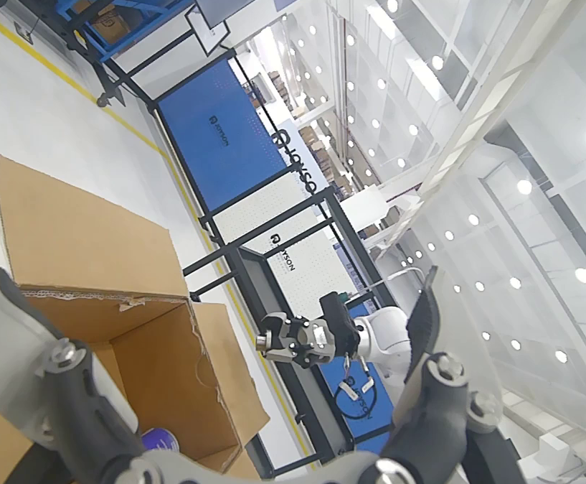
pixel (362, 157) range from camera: 6136 mm
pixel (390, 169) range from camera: 6190 mm
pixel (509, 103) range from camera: 4726 mm
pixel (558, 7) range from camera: 3791 mm
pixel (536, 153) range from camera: 4831 mm
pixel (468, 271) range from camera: 6426 mm
